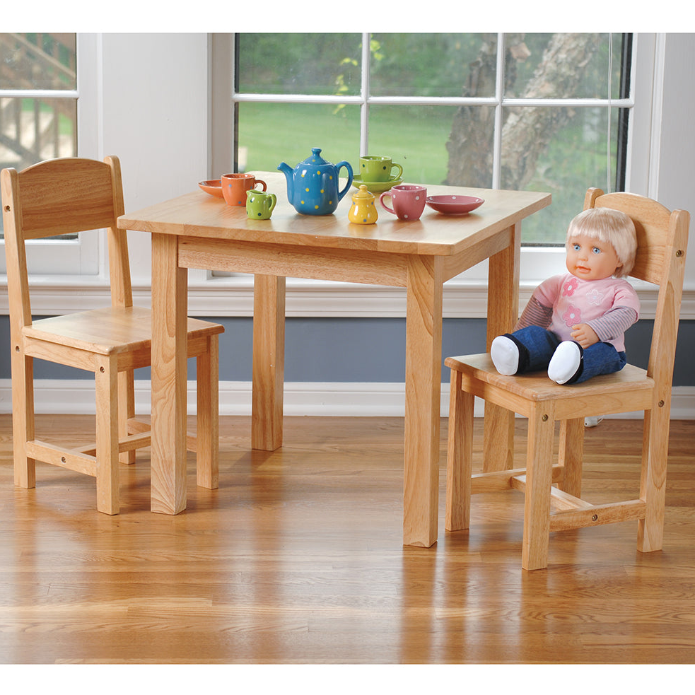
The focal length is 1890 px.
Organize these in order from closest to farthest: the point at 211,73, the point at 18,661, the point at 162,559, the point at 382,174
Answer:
the point at 18,661 < the point at 162,559 < the point at 382,174 < the point at 211,73

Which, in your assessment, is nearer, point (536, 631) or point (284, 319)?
point (536, 631)

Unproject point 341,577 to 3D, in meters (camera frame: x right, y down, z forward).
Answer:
(-0.01, 0.52, 4.28)

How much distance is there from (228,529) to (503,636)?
44.5 inches

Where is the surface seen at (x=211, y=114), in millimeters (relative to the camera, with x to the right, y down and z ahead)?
(-454, -780, 6334)

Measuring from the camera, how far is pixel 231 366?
6563 millimetres

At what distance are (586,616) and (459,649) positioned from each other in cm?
39

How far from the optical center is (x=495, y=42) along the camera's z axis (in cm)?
629

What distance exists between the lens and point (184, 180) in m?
6.22

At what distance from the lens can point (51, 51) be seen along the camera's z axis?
627cm

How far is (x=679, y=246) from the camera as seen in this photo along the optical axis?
426cm

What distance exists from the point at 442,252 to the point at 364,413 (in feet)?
8.54

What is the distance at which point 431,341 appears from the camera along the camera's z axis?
4311 millimetres

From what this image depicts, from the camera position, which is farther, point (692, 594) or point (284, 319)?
point (284, 319)

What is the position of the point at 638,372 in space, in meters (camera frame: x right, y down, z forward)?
(0.70, 0.06, 4.53)

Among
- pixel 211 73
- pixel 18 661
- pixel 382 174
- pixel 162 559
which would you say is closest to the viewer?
pixel 18 661

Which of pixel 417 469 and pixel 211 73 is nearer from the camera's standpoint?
pixel 417 469

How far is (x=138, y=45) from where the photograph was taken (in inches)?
239

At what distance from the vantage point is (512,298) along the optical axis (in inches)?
207

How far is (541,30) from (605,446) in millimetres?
1396

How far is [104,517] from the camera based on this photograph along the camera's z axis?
489cm

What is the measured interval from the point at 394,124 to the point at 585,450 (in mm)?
1310

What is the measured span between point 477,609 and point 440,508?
1032 mm
